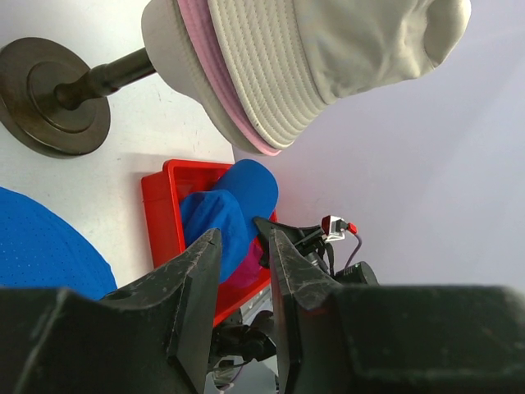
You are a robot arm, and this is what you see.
So that the arms' paths don't cross, which object should the left-hand arm in the image handle, the blue cap near <234, 205> or the beige bucket hat near <328, 57>?
(A) the beige bucket hat
(B) the blue cap
(B)
To tow the red tray near <162, 217> further from the centre of the photo, which side of it should the rope be tied to, left or right?
(A) right
(B) left
(B)
If the gripper is at the image centre, which way, right or left, must it move in the image to get away from the red tray near <162, 217>?
(A) left
(B) right
(B)
If a sheet slid horizontally across the camera's lens and covered the beige bucket hat near <328, 57> before the blue cap near <234, 205>, which side did it come in from, left or right?
(A) left
(B) right
(B)
